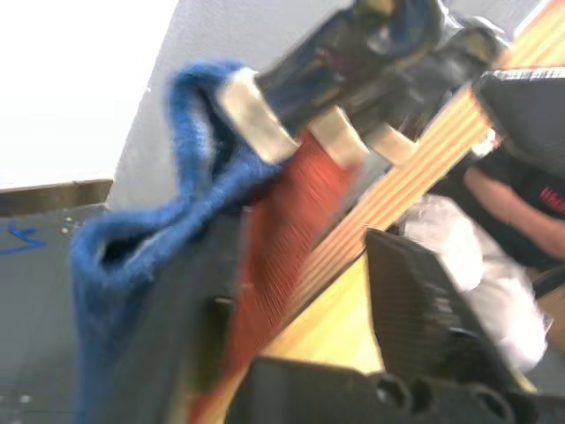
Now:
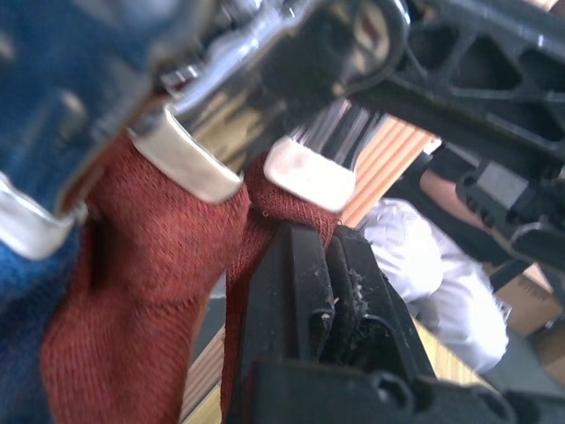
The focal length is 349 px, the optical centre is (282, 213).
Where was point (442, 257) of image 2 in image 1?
[484, 257]
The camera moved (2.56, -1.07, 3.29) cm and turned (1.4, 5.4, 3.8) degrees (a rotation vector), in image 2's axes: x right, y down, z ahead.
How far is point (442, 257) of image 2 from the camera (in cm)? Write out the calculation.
In image 1: (484, 257)
Lens distortion: small
With the camera's turn undone = (484, 257) rotated by (-1.4, -5.4, -3.8) degrees = (445, 252)
Disparity in y = 252 - 257 = -5 px, too small to triangulate
Estimated depth ≈ 93.2 cm
